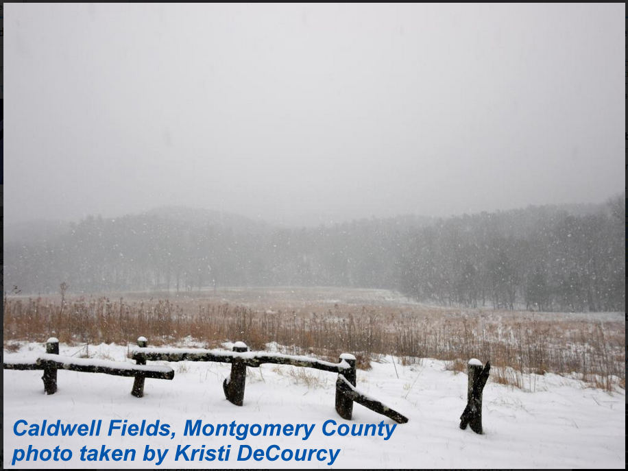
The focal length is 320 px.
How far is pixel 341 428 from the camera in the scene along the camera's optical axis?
164 inches

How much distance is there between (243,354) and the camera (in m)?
4.48

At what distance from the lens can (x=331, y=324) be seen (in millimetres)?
14250

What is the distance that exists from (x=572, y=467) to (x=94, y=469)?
499 cm

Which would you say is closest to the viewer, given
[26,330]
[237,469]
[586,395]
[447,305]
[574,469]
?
[237,469]

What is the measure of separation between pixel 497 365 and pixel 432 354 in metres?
2.06

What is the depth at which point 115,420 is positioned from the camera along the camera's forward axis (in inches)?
145

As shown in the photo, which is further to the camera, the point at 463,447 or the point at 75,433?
the point at 463,447

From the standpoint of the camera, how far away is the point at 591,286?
47.3 m

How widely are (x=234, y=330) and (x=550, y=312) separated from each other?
119 feet

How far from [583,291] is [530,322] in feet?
115

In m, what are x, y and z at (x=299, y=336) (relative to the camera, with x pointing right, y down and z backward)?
(-0.54, 3.70, -11.88)

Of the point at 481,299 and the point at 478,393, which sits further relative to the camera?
the point at 481,299

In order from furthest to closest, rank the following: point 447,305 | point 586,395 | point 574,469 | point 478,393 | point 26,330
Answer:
point 447,305 → point 26,330 → point 586,395 → point 478,393 → point 574,469

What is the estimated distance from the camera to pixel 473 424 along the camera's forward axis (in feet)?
15.0

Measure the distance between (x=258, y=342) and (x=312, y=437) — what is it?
6.92 m

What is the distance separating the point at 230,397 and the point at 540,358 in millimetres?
9409

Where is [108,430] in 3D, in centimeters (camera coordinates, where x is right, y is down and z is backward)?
(-220, 210, -347)

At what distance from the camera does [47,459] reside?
2938 mm

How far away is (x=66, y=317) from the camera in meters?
11.4

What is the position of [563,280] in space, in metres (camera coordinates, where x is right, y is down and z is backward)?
(36.31, 6.57, -46.94)

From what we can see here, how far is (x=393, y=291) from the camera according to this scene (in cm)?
6725

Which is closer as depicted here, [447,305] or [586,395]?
[586,395]
